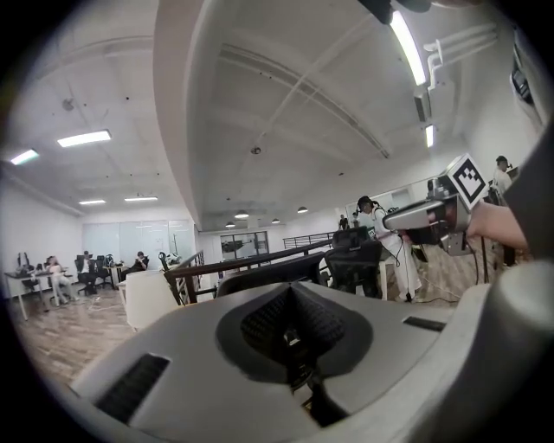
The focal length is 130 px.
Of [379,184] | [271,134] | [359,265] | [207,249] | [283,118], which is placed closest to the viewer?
[359,265]

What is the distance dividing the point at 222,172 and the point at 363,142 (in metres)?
4.069

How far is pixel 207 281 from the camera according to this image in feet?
10.158

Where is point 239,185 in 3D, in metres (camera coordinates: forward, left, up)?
(4.337, 1.496, 1.169)

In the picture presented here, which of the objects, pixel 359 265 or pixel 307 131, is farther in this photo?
pixel 307 131

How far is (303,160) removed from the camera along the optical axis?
3615mm

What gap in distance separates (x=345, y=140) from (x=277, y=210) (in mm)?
4057

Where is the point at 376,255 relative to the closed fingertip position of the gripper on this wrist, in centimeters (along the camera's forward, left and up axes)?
(80.3, -76.6, -24.7)

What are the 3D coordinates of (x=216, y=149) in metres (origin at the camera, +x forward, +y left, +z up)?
(2.538, 1.466, 1.567)

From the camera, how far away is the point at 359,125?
84.45 inches

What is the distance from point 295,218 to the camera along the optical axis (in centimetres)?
596.3

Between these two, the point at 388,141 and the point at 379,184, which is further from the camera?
the point at 379,184

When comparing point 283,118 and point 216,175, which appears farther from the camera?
point 216,175

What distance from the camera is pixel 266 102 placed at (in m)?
1.710

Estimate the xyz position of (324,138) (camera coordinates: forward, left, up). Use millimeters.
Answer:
(2811, -1016, 1960)

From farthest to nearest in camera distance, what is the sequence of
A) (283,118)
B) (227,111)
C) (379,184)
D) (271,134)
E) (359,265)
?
(379,184) > (271,134) > (283,118) > (227,111) > (359,265)

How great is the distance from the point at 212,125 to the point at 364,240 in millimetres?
2883

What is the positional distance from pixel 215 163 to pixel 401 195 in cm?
652.1

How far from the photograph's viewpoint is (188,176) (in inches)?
57.45

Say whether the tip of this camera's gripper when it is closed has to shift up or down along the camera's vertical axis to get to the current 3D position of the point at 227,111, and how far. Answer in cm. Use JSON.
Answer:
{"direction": "up", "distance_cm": 186.4}

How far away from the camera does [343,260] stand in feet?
3.318

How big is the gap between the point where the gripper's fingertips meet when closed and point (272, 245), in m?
5.621

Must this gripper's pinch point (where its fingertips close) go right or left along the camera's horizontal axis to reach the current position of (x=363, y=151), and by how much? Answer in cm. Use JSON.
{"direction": "right", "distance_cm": 253.3}

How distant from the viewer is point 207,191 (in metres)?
4.198

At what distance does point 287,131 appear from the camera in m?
2.460

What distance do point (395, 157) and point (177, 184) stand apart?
6.056m

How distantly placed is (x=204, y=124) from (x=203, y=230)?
4.355m
